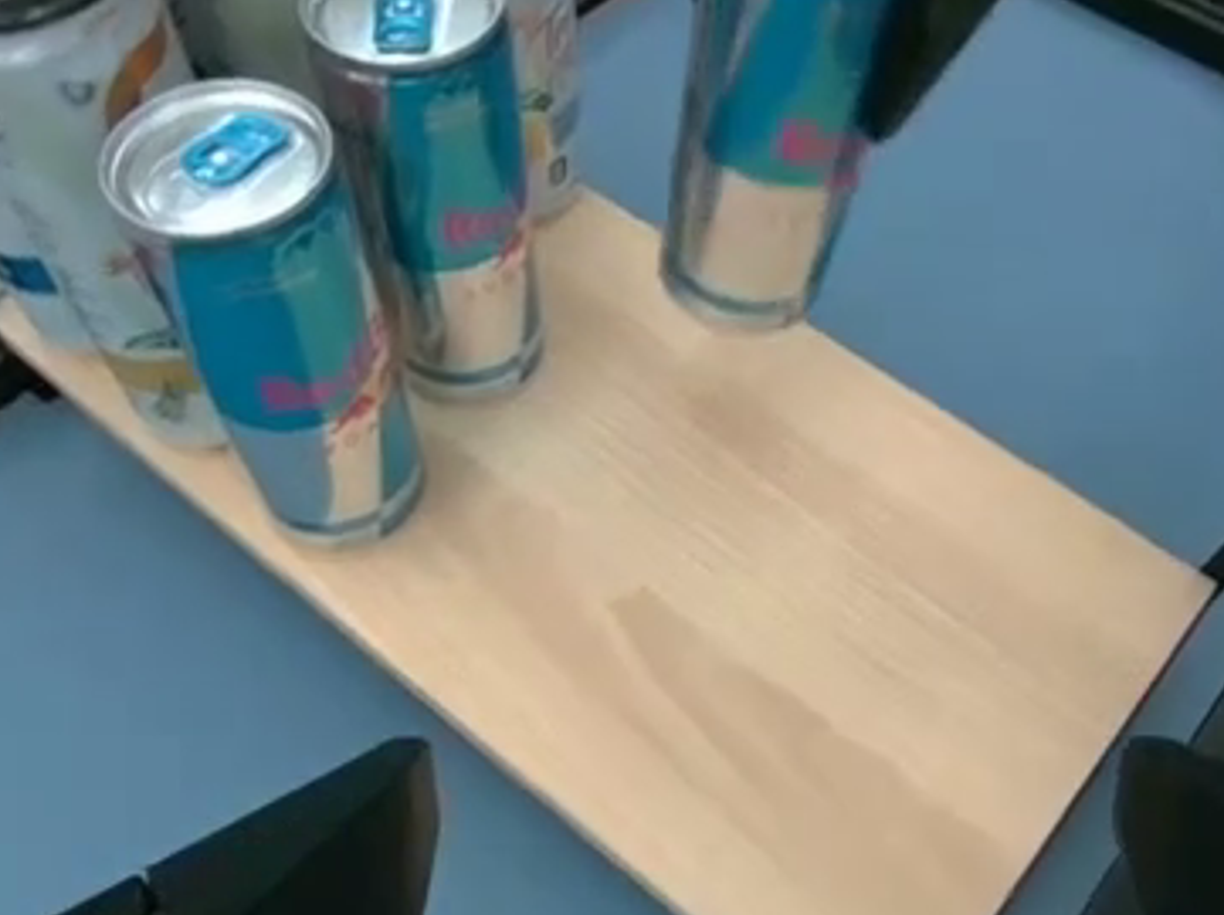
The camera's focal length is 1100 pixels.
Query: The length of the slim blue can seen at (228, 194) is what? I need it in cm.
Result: 13.7
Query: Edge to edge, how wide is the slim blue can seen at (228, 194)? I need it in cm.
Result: 4.8
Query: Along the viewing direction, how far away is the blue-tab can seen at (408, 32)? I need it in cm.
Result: 28.0
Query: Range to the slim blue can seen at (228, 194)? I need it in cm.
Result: 24.9
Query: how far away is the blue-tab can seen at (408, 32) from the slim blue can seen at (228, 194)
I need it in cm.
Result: 7.0
